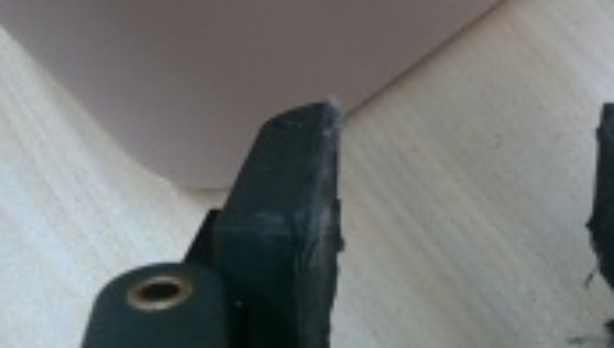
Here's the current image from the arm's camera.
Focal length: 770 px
Could you estimate how far the point at <445, 204> is from the camera? (Unit: inches) -> 6.5
How far does the point at <349, 108> lie from the point of view of this shot? (Unit: inches) -> 6.7
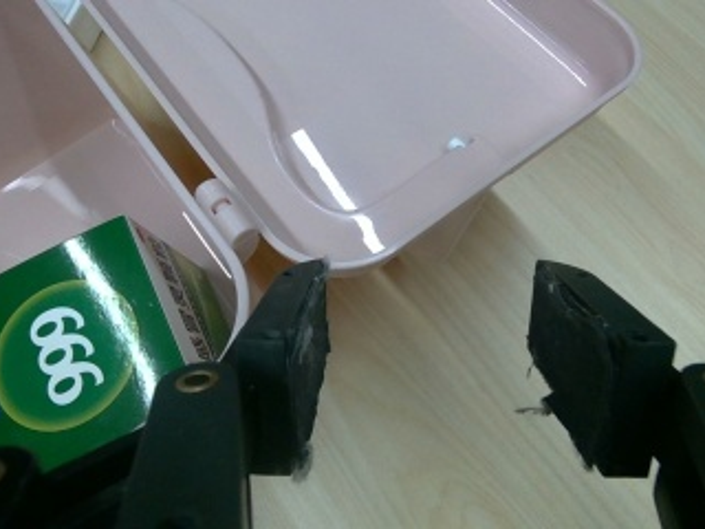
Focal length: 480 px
Could you estimate how far the point at <479, 80> is from the camera? (Unit: inches) -> 7.3
How far does the point at <604, 340> lie from the point of view of this shot? (Unit: inches) -> 2.8
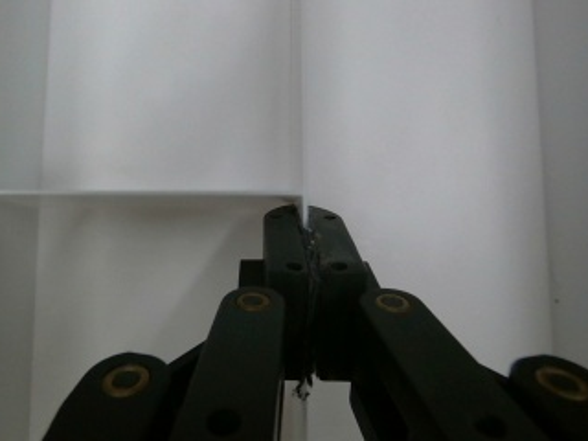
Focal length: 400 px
Could you estimate how far the point at <147, 65> is from the camera? (Unit: inches) -> 6.8
How far does the point at <408, 192> lie from the point of view of this shot? (Unit: inches) -> 6.9
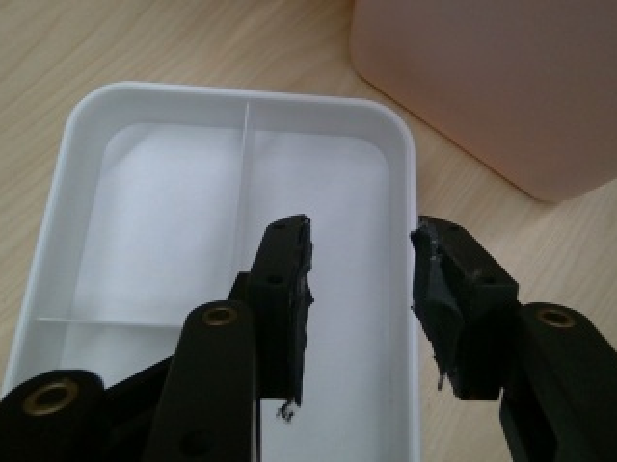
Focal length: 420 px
Could you estimate how far the point at <330, 428> is from the camera? (Unit: inches) -> 7.3
How far does the point at <259, 145> lie from the point of view of this shot? (Unit: inches) -> 8.7
